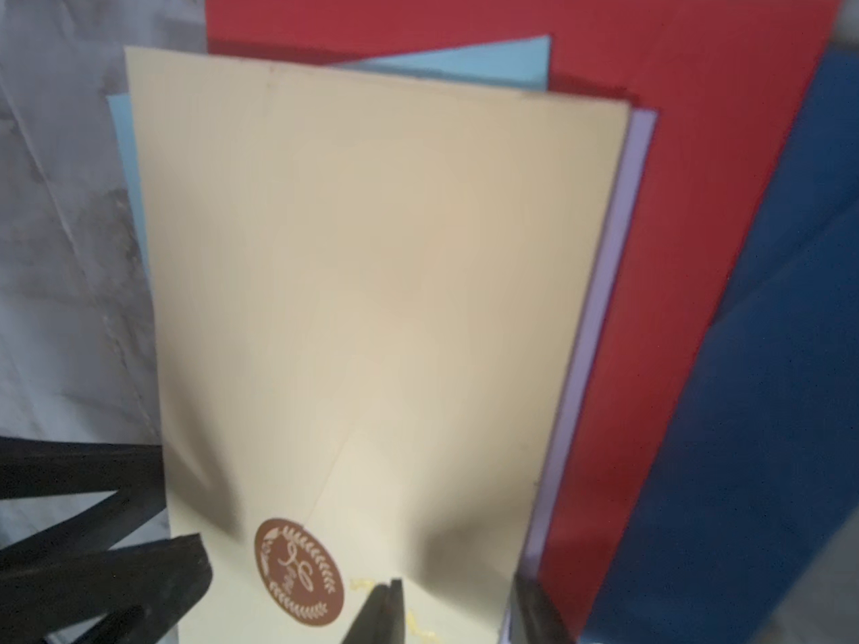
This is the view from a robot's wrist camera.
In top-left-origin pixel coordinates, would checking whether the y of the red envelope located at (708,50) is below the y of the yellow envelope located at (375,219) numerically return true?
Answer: yes
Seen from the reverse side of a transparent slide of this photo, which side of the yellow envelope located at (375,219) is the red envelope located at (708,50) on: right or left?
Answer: left
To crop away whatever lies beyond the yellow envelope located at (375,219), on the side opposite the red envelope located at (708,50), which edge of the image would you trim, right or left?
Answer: left
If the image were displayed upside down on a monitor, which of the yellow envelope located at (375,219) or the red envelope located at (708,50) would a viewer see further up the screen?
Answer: the yellow envelope
